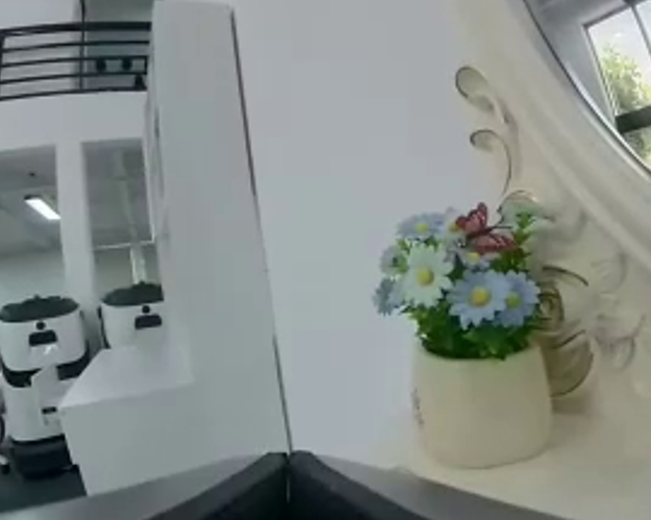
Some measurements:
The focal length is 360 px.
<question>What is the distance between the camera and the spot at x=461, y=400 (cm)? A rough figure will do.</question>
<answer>23 centimeters.</answer>
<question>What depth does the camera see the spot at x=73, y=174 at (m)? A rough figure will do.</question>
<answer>2.55 meters.</answer>
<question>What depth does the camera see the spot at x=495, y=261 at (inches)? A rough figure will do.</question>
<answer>9 inches.</answer>
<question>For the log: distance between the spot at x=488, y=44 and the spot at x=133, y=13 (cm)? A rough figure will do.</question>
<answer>433 centimeters.</answer>
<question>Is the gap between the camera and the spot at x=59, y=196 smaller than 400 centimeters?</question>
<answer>Yes.</answer>
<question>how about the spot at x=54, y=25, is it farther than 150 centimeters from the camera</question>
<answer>Yes.</answer>
